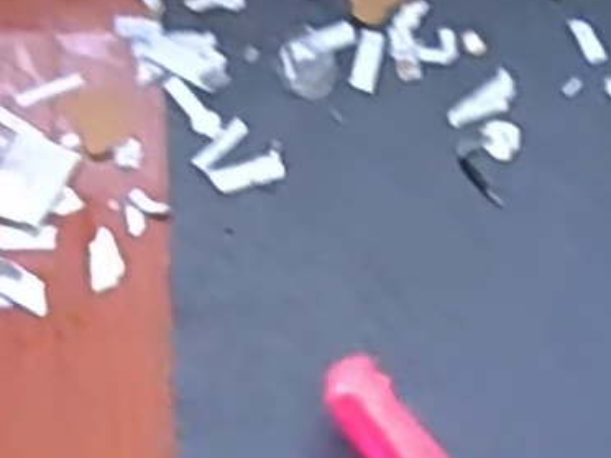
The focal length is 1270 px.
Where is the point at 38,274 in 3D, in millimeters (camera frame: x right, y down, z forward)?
(-314, 54, 1496)

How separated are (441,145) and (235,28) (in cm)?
29.8

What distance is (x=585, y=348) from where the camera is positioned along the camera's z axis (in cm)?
145.3

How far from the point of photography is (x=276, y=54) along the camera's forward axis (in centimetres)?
157.9

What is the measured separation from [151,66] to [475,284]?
1.584 ft

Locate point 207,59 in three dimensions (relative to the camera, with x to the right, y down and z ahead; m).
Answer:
(-0.122, -0.211, 1.579)

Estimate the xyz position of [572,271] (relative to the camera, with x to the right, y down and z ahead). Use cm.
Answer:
(31.1, 5.0, 148.6)

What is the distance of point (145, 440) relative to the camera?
1432mm

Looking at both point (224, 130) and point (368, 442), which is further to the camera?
point (224, 130)

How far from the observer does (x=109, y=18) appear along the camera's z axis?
1612 millimetres

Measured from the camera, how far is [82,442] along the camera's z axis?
143.9 centimetres

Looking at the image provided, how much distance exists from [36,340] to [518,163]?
2.006 ft

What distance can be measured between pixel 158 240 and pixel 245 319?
0.142 meters

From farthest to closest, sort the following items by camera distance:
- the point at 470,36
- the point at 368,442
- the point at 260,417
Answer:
1. the point at 470,36
2. the point at 260,417
3. the point at 368,442

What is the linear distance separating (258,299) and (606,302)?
0.401m

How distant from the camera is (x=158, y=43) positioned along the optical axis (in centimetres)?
159.4

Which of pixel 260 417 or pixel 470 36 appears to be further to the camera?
pixel 470 36

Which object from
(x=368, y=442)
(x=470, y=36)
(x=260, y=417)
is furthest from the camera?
(x=470, y=36)

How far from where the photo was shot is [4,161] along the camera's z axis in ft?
5.040

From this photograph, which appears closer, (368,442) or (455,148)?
(368,442)

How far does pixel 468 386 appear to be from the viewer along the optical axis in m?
1.475

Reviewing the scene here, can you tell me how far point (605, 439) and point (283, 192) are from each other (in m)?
0.466

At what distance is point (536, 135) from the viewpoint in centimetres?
156.2
